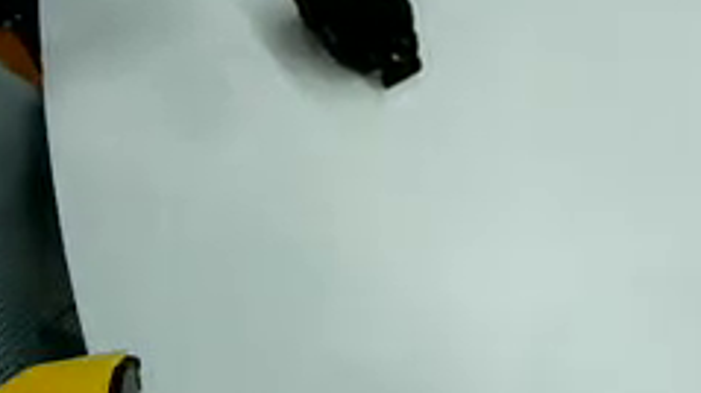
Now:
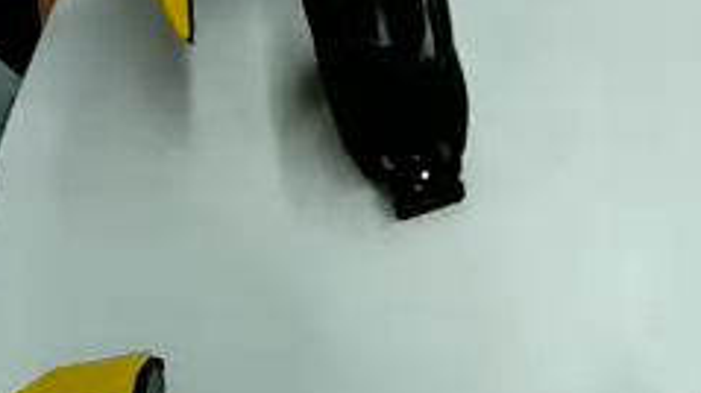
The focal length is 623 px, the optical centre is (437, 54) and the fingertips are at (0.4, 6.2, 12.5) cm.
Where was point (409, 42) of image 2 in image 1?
out of view
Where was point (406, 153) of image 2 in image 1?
[382, 48]
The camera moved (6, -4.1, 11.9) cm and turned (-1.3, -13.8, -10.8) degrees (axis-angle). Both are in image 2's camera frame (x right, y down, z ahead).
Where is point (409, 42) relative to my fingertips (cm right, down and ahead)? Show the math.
Same point in image 1: out of view, so can't triangulate
Estimated depth ≈ 19.6 cm
Right of the camera = (x - centre x) * depth / focal length = (409 - 437) * 19.6 / 623 = -0.9 cm
Down from the camera = (y - centre y) * depth / focal length = (42 - 54) * 19.6 / 623 = -0.4 cm
Offset = (right, down, depth) - fingertips = (-0.9, -0.4, 19.6) - (0.4, 6.2, 12.5) = (-1.3, -6.6, 7.1) cm
Between the fingers? no
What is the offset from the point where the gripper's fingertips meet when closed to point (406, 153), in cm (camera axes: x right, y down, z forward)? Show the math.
Same point in image 1: (382, 48)
Lens distortion: small
Corrected for the turn = (382, 48) rotated by (1.3, 13.8, 10.8) degrees = (536, 38)
Shift in x = 536 - 406 = 130 px
Pixels from centre = 536 - 437 = 99 px
Depth = (focal length * move right - pixels from centre * move ahead) / shift = (623 * 6 - 99 * 11.9) / 130 = (3738 - 1178.1) / 130 = 2559.9 / 130 = 19.7 cm
Right of the camera = (x - centre x) * depth / focal length = (406 - 437) * 19.7 / 623 = -1.0 cm
Down from the camera = (y - centre y) * depth / focal length = (153 - 54) * 19.7 / 623 = 3.1 cm
Offset = (right, down, depth) - fingertips = (-1.0, 3.1, 19.7) - (0.4, 6.2, 12.5) = (-1.4, -3.1, 7.2) cm
Between the fingers? no
